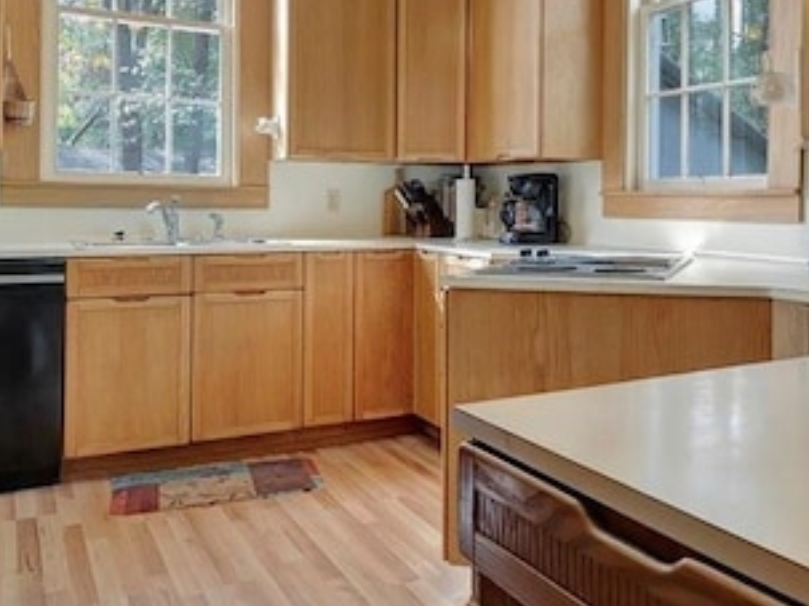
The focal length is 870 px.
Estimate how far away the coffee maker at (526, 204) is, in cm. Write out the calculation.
Opposite edges: (530, 172), (530, 245)
Actual size ≈ 35.7 cm
Size in pixels = 245 - 172 = 73 px
Distance = focal length * actual size / size in pixels = 870 * 35.7 / 73 = 425.5 cm
